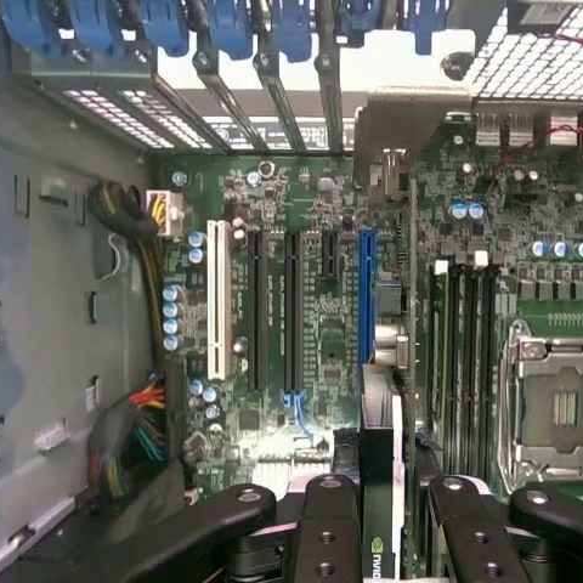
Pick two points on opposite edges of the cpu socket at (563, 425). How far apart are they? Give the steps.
Actual size ~ 8.3 cm
Edges: (562, 479), (565, 337)
Size in pixels = sqrt((565 - 562)**2 + (479 - 337)**2) = 142 px
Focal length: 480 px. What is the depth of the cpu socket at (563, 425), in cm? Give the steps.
Distance = focal length * actual size / size in pixels = 480 * 8.3 / 142 = 28.1 cm
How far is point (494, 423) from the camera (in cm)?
27.4
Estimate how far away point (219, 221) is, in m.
0.254
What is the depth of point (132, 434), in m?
0.225
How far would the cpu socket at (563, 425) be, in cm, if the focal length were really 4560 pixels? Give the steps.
Distance = focal length * actual size / size in pixels = 4560 * 8.3 / 142 = 266.5 cm
